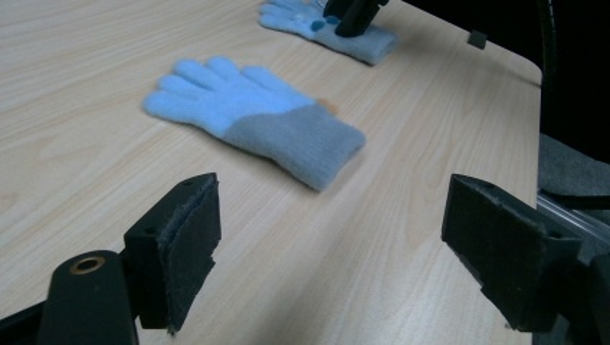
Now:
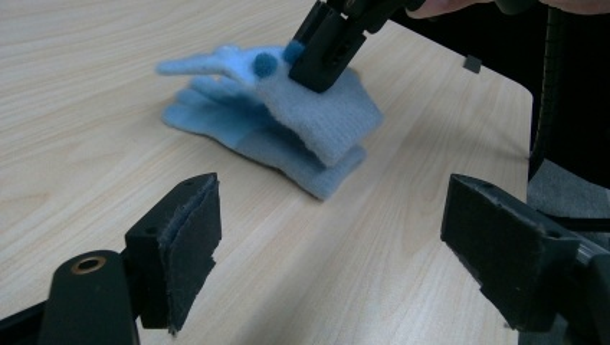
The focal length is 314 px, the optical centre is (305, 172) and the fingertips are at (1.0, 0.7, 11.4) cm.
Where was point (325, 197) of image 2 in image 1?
[322, 188]
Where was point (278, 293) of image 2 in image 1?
[272, 294]
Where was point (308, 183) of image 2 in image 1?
[303, 173]
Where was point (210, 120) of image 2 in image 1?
[196, 107]
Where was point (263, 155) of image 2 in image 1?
[254, 145]
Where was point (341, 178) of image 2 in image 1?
[339, 167]
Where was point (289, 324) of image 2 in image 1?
[286, 327]
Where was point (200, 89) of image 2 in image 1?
[185, 75]
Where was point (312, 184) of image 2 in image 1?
[308, 174]
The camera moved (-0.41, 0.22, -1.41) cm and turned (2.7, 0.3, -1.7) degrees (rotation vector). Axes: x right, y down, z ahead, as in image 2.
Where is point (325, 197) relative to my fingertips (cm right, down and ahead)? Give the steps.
In image 1: (322, 188)
Lens distortion: small
Corrected for the turn = (322, 188) rotated by (-2.7, -0.3, 1.7) degrees = (320, 203)
Parallax in y = 203 - 197 = 6 px, too small to triangulate
Estimated depth: about 18.4 cm
Right of the camera = (x - centre x) * depth / focal length = (325 - 305) * 18.4 / 314 = 1.2 cm
Down from the camera = (y - centre y) * depth / focal length = (197 - 172) * 18.4 / 314 = 1.5 cm
From the fingertips = (right, down, depth) - fingertips = (1.2, 1.5, 18.4) - (1.0, 0.7, 11.4) = (0.2, 0.8, 7.0) cm
Between the fingers? no
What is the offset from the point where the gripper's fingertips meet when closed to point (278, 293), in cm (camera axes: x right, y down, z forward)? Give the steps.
In image 1: (272, 294)
Lens distortion: small
Corrected for the turn = (272, 294) rotated by (-2.7, -0.3, 1.7) degrees = (266, 310)
Parallax in y = 310 - 293 = 17 px
Pixels from centre = 310 - 172 = 138 px
Depth = (focal length * move down - pixels from centre * move ahead) / parallax = (314 * 0.22 - 138 * (-1.41)) / 17 = (69.08 - (-194.58)) / 17 = 263.66 / 17 = 15.5 cm
Right of the camera = (x - centre x) * depth / focal length = (278 - 305) * 15.5 / 314 = -1.3 cm
Down from the camera = (y - centre y) * depth / focal length = (293 - 172) * 15.5 / 314 = 6.0 cm
From the fingertips = (right, down, depth) - fingertips = (-1.3, 6.0, 15.5) - (1.0, 0.7, 11.4) = (-2.3, 5.3, 4.1) cm
Between the fingers? no
